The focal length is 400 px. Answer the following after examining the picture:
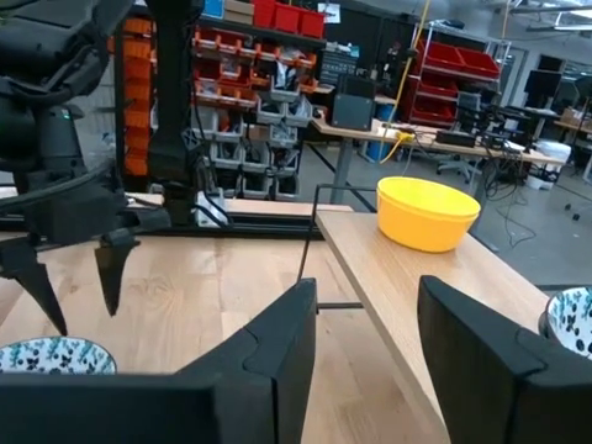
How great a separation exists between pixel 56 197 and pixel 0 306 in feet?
0.802

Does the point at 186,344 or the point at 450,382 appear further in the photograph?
the point at 186,344

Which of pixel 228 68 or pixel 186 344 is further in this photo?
pixel 228 68

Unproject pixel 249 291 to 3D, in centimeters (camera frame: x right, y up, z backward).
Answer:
(-6.4, -10.0, -56.8)

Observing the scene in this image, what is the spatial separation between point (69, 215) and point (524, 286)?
0.430 metres

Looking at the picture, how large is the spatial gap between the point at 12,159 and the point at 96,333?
216 millimetres

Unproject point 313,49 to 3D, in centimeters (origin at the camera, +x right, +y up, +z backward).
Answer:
(10.6, 97.2, -221.9)

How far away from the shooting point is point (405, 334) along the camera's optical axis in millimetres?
289

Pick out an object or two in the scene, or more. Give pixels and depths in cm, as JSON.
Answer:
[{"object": "table", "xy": [200, 296], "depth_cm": 54.5}, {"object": "shelf", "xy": [422, 296], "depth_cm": 9.6}]

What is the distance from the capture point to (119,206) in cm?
35.5

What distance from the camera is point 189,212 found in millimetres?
693

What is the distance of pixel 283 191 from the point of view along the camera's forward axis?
8.433 ft

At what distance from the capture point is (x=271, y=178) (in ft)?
8.106

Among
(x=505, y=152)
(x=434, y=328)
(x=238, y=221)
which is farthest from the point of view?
(x=505, y=152)

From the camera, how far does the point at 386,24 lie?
461.8 centimetres

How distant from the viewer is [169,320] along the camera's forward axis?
0.493m

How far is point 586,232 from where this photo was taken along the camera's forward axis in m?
3.504

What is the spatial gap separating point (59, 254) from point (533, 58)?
19.305 ft
